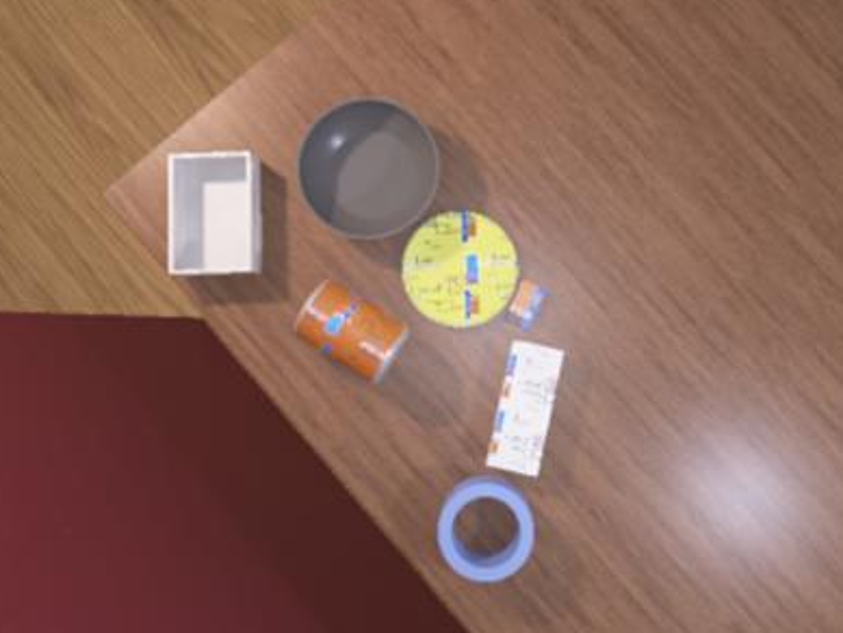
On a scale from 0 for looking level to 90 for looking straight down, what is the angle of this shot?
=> 86°
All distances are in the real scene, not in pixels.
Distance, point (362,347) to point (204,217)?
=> 258 mm
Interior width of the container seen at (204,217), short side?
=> 85 mm
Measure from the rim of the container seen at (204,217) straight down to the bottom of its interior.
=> 43 mm
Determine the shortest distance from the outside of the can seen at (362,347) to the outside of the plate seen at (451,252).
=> 28 mm
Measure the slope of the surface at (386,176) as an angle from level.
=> 0°
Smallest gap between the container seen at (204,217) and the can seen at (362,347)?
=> 77 mm
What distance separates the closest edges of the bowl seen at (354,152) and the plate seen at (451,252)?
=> 16 mm
